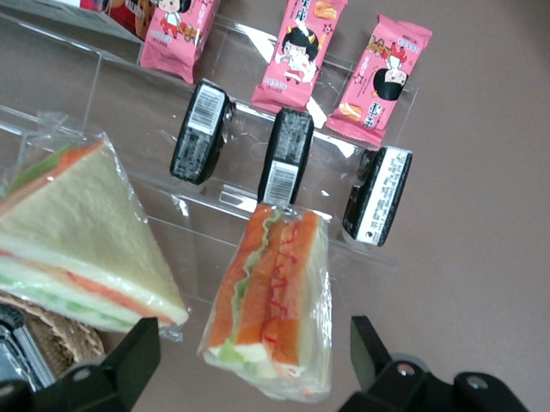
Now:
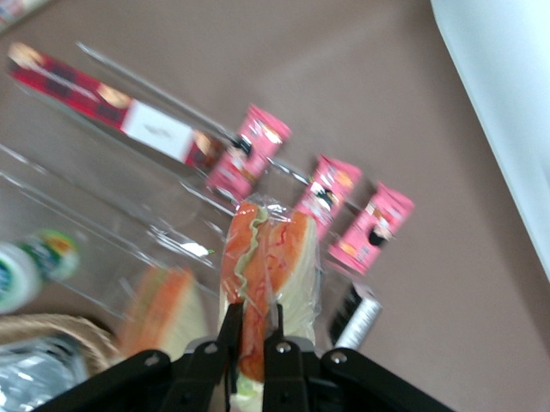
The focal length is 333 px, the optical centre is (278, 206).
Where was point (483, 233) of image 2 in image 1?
[539, 73]
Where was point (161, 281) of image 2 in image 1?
[57, 159]
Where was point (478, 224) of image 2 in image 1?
[529, 62]
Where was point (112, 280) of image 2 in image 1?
hidden
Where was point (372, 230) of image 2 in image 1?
[382, 78]
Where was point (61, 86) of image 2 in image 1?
out of view
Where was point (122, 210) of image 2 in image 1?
hidden
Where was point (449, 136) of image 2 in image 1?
out of view
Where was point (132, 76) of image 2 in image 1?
out of view
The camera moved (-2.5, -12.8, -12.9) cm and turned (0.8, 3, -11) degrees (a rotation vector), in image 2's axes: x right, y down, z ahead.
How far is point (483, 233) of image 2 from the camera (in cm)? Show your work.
Same point in image 1: (539, 73)
Lens distortion: small
Corrected for the turn = (539, 73) rotated by (-0.8, -3, 11) degrees = (530, 132)
Disparity in y = 132 - 233 = -101 px
Pixels from centre = 132 - 206 = -74 px
Depth = (focal length × move down - pixels from centre × move ahead) / disparity = (333 × (-12.8) - (-74) × (-12.9)) / (-101) = (-4262.4 - 954.6) / (-101) = -5217 / (-101) = 51.7 cm
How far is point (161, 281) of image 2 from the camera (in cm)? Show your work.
Same point in image 1: (57, 159)
Lens distortion: small
Corrected for the turn = (57, 159) rotated by (-0.8, -3, 11) degrees = (45, 118)
Disparity in y = 118 - 281 = -163 px
Pixels from centre = 118 - 206 = -88 px
Depth = (focal length × move down - pixels from centre × move ahead) / disparity = (333 × (-12.8) - (-88) × (-12.9)) / (-163) = (-4262.4 - 1135.2) / (-163) = -5397.6 / (-163) = 33.1 cm
